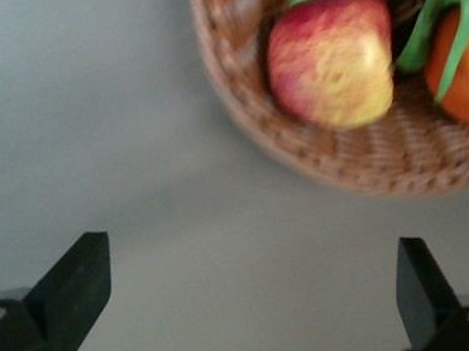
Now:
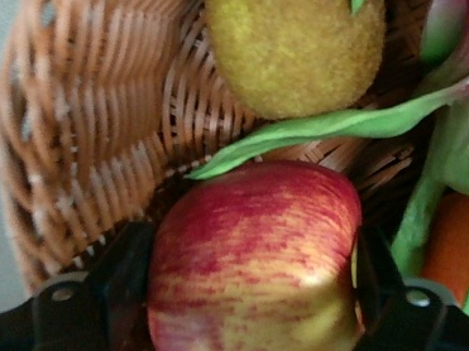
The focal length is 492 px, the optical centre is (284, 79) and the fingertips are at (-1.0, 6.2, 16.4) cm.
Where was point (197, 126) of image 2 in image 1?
out of view
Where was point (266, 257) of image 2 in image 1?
[340, 25]
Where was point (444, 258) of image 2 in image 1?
[440, 47]
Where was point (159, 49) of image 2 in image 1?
out of view
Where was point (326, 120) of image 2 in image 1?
out of view
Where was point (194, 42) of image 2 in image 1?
out of view
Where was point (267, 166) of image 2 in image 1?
out of view
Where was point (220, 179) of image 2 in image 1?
[309, 0]
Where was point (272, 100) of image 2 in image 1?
out of view
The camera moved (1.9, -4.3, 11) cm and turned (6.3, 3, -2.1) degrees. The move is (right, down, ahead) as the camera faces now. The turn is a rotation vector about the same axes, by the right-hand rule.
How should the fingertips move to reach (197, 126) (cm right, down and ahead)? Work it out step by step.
In image 1: out of view, so can't triangulate
Depth by eye ≈ 18.1 cm
Right of the camera = (x - centre x) · depth / focal length = (197 - 284) · 18.1 / 492 = -3.2 cm
Down from the camera = (y - centre y) · depth / focal length = (126 - 79) · 18.1 / 492 = 1.7 cm
From the fingertips = (right, down, depth) - fingertips = (-3.2, 1.7, 18.1) - (-1.0, 6.2, 16.4) = (-2.2, -4.5, 1.7) cm
Between the fingers? no
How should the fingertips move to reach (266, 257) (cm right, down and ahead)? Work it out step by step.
In image 1: (340, 25)
Lens distortion: small
Corrected for the turn = (340, 25) rotated by (-6.3, -3, 2.1) degrees = (315, 81)
Disparity in y = 81 - 257 = -176 px
Pixels from centre = 81 - 79 = 2 px
Depth = (focal length · move down - pixels from centre · move ahead) / disparity = (492 · (-4.3) - 2 · 11) / (-176) = (-2115.6 - 22) / (-176) = -2137.6 / (-176) = 12.1 cm
Right of the camera = (x - centre x) · depth / focal length = (266 - 284) · 12.1 / 492 = -0.4 cm
Down from the camera = (y - centre y) · depth / focal length = (257 - 79) · 12.1 / 492 = 4.4 cm
From the fingertips = (right, down, depth) - fingertips = (-0.4, 4.4, 12.1) - (-1.0, 6.2, 16.4) = (0.6, -1.8, -4.3) cm
Between the fingers? no
